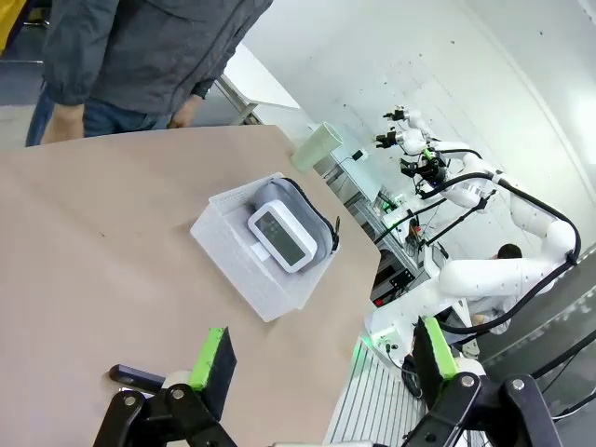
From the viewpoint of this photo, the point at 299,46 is 8 feet away.
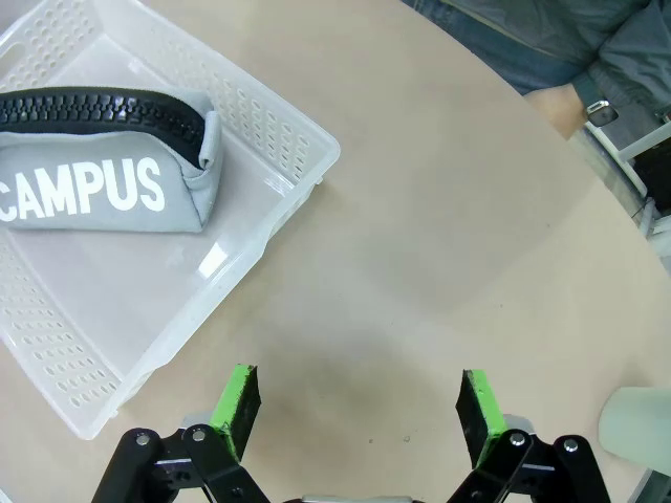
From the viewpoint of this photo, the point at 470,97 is 1 foot away.
